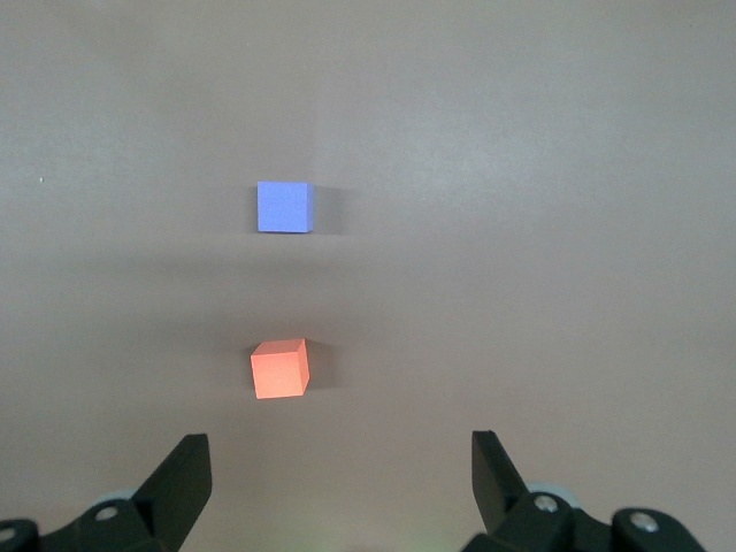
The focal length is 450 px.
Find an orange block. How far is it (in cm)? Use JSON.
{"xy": [280, 362], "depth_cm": 57.7}
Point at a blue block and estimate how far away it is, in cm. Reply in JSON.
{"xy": [284, 201], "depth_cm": 53.9}
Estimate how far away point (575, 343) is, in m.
0.627
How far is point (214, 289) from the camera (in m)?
0.621
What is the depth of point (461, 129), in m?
0.579
